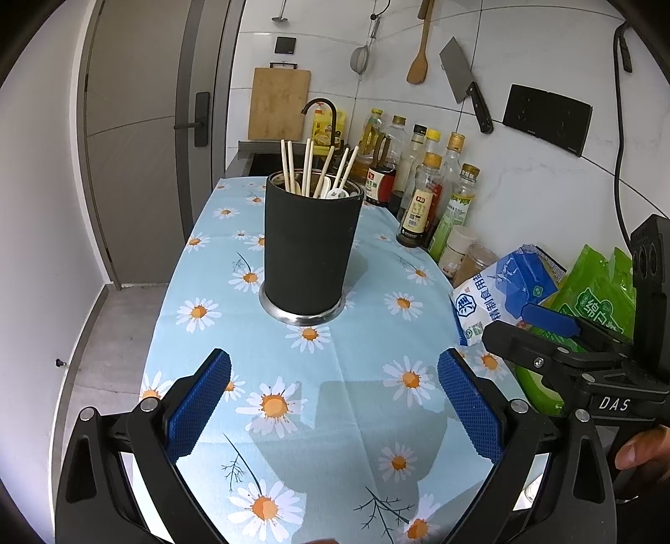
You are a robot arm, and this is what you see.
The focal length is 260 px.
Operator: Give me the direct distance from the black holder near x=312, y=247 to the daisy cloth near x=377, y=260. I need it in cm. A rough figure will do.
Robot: About 23cm apart.
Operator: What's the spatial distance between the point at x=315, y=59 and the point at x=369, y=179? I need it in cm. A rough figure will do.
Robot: About 78cm, straight-line.
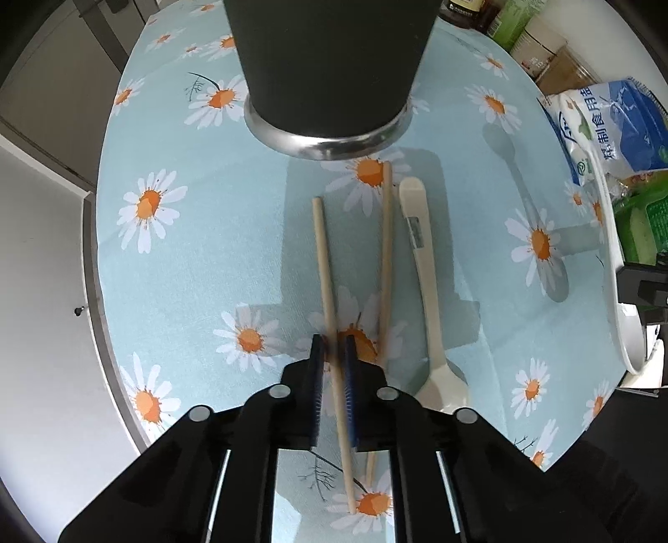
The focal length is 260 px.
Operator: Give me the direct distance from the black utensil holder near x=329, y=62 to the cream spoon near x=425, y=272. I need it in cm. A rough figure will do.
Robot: About 11cm apart.
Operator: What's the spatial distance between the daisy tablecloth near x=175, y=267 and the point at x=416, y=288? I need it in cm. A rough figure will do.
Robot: About 14cm, straight-line.
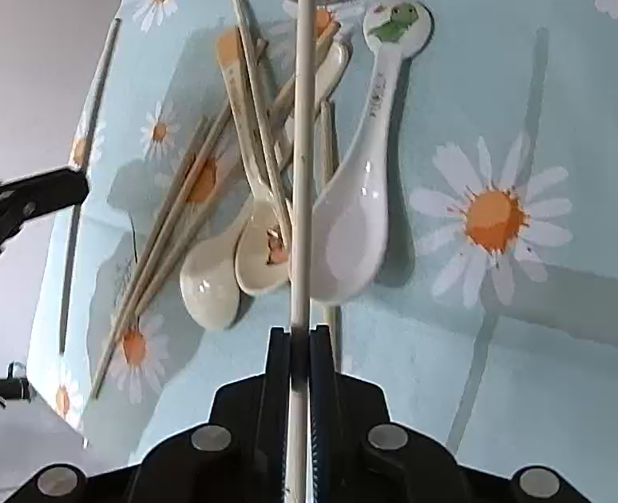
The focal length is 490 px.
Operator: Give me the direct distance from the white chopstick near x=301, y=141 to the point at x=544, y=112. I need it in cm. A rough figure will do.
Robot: About 11cm apart.
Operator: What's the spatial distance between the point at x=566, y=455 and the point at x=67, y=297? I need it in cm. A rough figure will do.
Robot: About 32cm, straight-line.
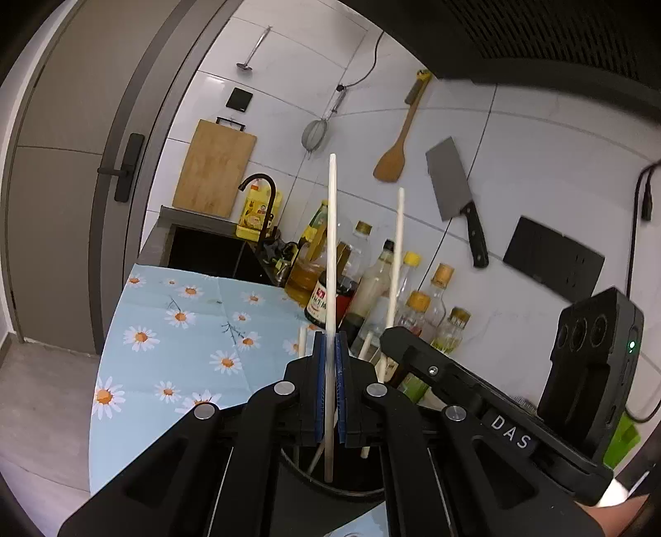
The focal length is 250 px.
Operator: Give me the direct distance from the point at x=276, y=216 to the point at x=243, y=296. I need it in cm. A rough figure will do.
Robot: About 61cm apart.
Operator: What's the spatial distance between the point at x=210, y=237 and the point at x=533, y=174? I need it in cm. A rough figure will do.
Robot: About 102cm, straight-line.
